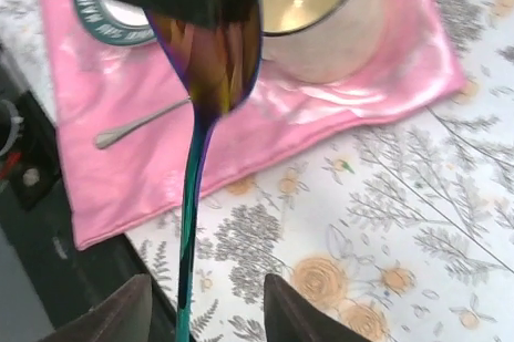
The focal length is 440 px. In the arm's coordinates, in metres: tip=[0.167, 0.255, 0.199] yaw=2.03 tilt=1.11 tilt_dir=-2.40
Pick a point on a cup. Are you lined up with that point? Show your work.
Cup: at (322, 41)
Going straight down, the gripper lands at: (337, 292)
Error right in the image ≈ 0.015 m (as if seen from straight overhead; perspective puts the point's pixel left of the landing spot)
Error up in the image ≈ 0.149 m
Image right, in the arm's axes = (cos(yaw), sin(yaw)) = (cos(2.03), sin(2.03)) = (-0.443, 0.896)
Image up, in the arm's axes = (-sin(yaw), cos(yaw)) = (-0.896, -0.443)
Move = error right × image right + error up × image up = 0.015 × (-0.443, 0.896) + 0.149 × (-0.896, -0.443) = (-0.140, -0.053) m
New position = tip + move = (0.167, 0.255) + (-0.140, -0.053) = (0.027, 0.202) m
Length of the move = √((-0.140)² + (-0.053)²) = 0.150 m
Lined up (within 0.02 m)? 0.150 ≥ 0.02, so no
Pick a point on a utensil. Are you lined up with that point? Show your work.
Utensil: at (216, 62)
Going straight down, the gripper lands at: (337, 292)
Error right in the image ≈ 0.035 m (as if seen from straight overhead; perspective puts the point's pixel left of the landing spot)
Error up in the image ≈ 0.043 m
Image right, in the arm's axes = (cos(yaw), sin(yaw)) = (cos(2.03), sin(2.03)) = (-0.443, 0.896)
Image up, in the arm's axes = (-sin(yaw), cos(yaw)) = (-0.896, -0.443)
Move = error right × image right + error up × image up = 0.035 × (-0.443, 0.896) + 0.043 × (-0.896, -0.443) = (-0.054, 0.012) m
New position = tip + move = (0.167, 0.255) + (-0.054, 0.012) = (0.113, 0.267) m
Length of the move = √((-0.054)² + 0.012²) = 0.055 m
Lined up (within 0.02 m)? 0.055 ≥ 0.02, so no
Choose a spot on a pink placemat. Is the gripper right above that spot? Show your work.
Pink placemat: at (120, 185)
Going straight down, the gripper lands at: (337, 292)
Error right in the image ≈ -0.195 m
Error up in the image ≈ 0.098 m
Image right, in the arm's axes = (cos(yaw), sin(yaw)) = (cos(2.03), sin(2.03)) = (-0.443, 0.896)
Image up, in the arm's axes = (-sin(yaw), cos(yaw)) = (-0.896, -0.443)
Move = error right × image right + error up × image up = -0.195 × (-0.443, 0.896) + 0.098 × (-0.896, -0.443) = (-0.001, -0.218) m
New position = tip + move = (0.167, 0.255) + (-0.001, -0.218) = (0.166, 0.037) m
Length of the move = √((-0.001)² + (-0.218)²) = 0.218 m
Lined up (within 0.02 m)? 0.218 ≥ 0.02, so no
